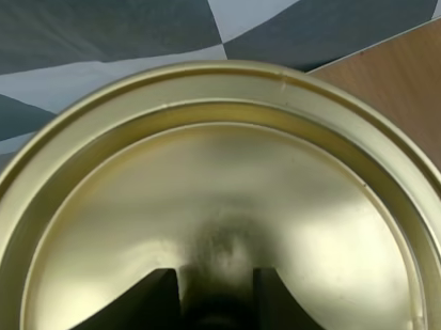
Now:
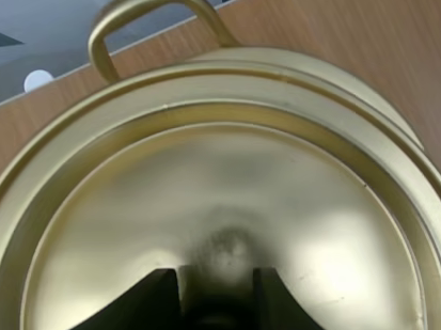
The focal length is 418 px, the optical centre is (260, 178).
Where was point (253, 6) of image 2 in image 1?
hidden
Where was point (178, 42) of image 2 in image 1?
hidden
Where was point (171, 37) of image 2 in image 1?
hidden
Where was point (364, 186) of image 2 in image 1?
moved
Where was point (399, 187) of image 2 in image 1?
moved
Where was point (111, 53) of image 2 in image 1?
hidden
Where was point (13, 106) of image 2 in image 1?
hidden
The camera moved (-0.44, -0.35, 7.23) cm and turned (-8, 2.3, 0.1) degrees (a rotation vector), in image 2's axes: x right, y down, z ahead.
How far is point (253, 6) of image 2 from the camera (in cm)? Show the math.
In image 1: hidden, so can't triangulate
Depth ≈ 24.6 cm
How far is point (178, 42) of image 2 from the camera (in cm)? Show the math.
In image 1: hidden, so can't triangulate
Depth ≈ 24.4 cm
